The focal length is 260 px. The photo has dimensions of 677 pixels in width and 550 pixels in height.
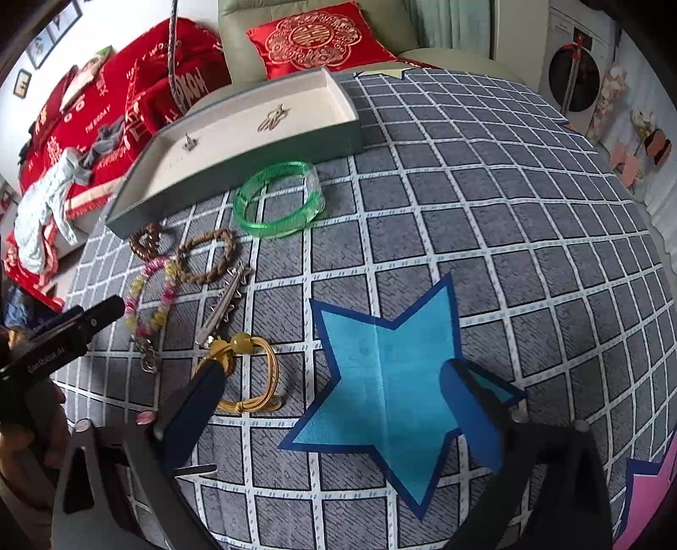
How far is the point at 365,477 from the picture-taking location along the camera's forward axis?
0.353ft

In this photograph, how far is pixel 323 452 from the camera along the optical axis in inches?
4.61

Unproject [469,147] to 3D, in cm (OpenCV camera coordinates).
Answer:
(13.2, -13.6, 19.6)

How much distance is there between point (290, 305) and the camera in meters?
0.157

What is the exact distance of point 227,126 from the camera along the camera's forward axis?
292 mm

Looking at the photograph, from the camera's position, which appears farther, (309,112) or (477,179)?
(309,112)

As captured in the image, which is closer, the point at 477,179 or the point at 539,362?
the point at 539,362

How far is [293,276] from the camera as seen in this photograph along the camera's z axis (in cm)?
16.6

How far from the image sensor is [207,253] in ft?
0.624

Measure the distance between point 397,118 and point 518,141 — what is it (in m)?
0.140

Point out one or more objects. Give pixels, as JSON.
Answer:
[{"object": "yellow cord bracelet", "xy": [253, 372]}]

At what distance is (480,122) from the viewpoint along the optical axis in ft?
0.706

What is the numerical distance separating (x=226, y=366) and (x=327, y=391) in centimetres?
6.4

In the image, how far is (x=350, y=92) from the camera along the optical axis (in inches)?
11.02

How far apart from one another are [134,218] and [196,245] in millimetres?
105

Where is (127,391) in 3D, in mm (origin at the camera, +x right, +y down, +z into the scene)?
(-164, 82, 150)

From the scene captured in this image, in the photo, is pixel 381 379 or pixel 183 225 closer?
pixel 381 379

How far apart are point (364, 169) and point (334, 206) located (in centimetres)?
4.7
